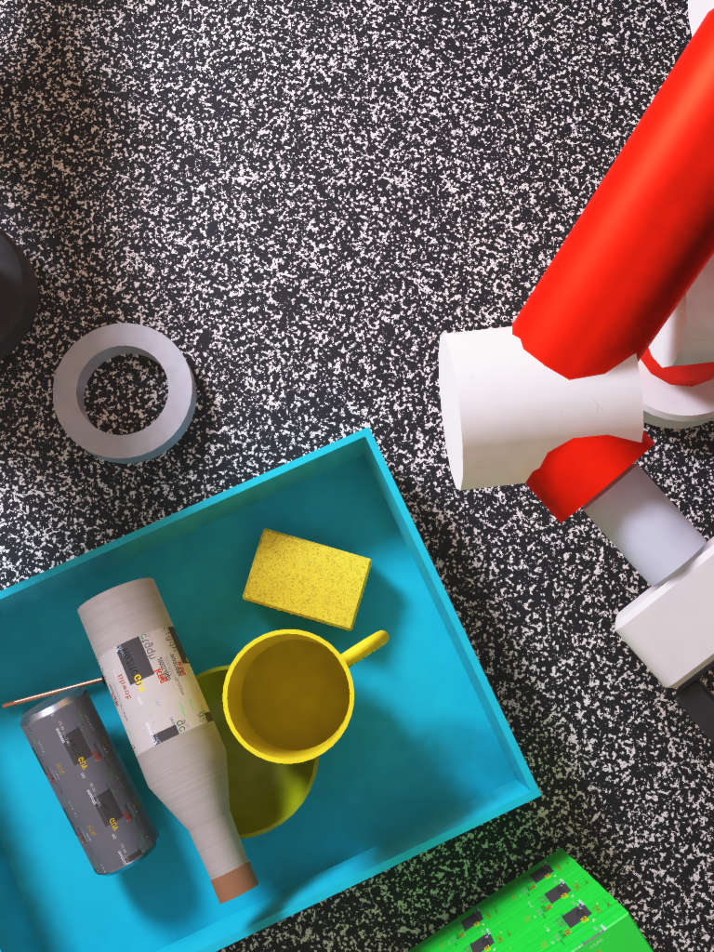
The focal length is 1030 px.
Input: Find the depth of the mug at (292, 694). Tell me briefly.
Output: Close to 77.9 cm.
Input: How much distance separates the camera from the bottle at (168, 723)? Answer in a sentence.
Output: That's 72.1 cm.
Input: i need the depth for the can at (90, 781)
Answer in a sentence.
Output: The can at (90, 781) sits about 75.3 cm away.
Input: Compute the depth of the surface at (18, 825) in camera coordinates. Tell me briefly.
Output: Somewhere near 81.1 cm.
Input: What's the camera depth reading for the surface at (70, 307)? Answer in a sentence.
Output: It's about 88.6 cm away.
